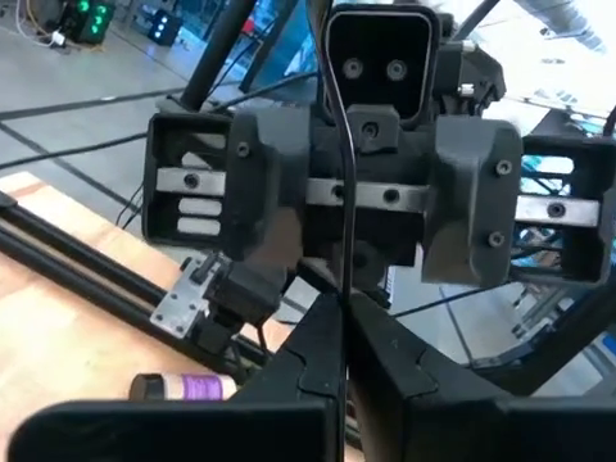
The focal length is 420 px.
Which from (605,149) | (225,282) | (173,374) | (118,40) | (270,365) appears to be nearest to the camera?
(270,365)

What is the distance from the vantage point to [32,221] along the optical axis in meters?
0.544

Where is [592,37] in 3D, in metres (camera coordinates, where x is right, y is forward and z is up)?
(2.439, 3.606, 1.657)

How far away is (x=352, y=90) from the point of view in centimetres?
19.0

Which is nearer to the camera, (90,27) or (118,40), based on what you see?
(90,27)

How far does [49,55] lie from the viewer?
3360 millimetres

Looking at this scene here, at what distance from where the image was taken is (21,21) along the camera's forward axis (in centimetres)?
349.9

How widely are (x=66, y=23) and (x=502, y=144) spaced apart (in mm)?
4729

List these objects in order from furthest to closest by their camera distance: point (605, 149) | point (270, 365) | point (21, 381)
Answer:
point (21, 381) > point (605, 149) > point (270, 365)

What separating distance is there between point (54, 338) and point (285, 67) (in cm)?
65.6

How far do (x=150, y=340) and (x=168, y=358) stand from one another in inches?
1.32

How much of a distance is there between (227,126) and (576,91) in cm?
495.8

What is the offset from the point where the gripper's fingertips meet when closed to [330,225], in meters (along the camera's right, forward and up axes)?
(0.002, 0.069, 0.023)

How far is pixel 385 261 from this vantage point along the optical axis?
0.182 m

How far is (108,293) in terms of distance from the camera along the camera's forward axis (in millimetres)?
525

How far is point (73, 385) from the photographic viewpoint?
418mm

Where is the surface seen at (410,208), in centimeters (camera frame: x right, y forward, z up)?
(4.1, 16.9, 0.9)

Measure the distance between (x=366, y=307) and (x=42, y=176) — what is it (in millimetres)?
2431

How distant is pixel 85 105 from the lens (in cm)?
301.1

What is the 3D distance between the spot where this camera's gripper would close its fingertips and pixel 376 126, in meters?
0.095

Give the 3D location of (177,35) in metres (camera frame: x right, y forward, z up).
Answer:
(-1.682, 5.317, 2.521)

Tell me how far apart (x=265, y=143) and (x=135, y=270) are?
0.529m

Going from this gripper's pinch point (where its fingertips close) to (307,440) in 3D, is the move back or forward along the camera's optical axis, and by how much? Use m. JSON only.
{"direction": "back", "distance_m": 0.075}

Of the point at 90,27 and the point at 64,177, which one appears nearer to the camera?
the point at 64,177

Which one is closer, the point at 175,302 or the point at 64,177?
the point at 175,302

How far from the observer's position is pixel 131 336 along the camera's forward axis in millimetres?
510

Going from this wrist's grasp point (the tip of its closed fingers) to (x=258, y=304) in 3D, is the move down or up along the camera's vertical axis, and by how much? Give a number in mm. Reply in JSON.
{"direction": "down", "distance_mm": 74}
